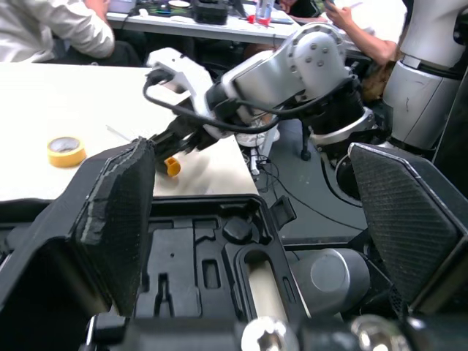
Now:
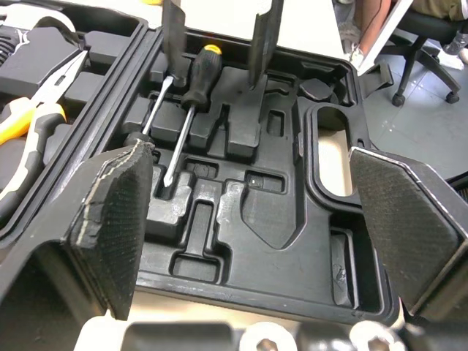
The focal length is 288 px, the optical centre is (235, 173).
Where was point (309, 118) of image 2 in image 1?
[239, 267]
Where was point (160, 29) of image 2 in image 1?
hidden
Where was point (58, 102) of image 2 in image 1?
out of view
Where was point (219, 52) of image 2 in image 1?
hidden
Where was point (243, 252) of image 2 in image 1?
out of view
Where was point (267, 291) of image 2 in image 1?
out of view
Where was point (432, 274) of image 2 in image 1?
on the gripper
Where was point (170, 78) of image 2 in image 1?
hidden
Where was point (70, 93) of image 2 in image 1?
out of view
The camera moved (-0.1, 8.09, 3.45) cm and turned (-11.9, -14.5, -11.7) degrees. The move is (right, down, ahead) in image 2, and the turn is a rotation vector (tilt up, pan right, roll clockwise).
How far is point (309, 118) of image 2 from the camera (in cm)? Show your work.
Match in image 1: (239, 267)
Lens distortion: small
Without the rotation = (239, 267) rotated by (11.9, 14.5, 11.7) degrees = (298, 212)
Disparity in y = 212 − 118 = 94 px
Pixels from centre = 212 − 173 = 39 px
Depth = (focal length × move down − pixels from centre × move ahead) ÷ disparity = (288 × 8.09 − 39 × 3.45) ÷ 94 = (2329.92 − 134.55) ÷ 94 = 2195.37 ÷ 94 = 23.4 cm
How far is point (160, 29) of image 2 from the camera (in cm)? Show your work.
Match in image 1: hidden, so can't triangulate
Estimated depth ≈ 27.0 cm
